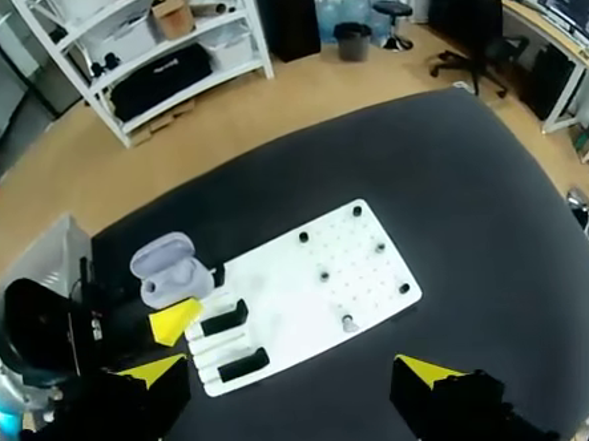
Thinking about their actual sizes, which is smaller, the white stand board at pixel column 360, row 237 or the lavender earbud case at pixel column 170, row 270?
The lavender earbud case.
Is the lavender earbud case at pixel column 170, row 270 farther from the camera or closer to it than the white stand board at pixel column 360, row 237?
Closer.
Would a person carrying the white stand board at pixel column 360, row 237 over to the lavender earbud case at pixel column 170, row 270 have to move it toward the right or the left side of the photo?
Left.
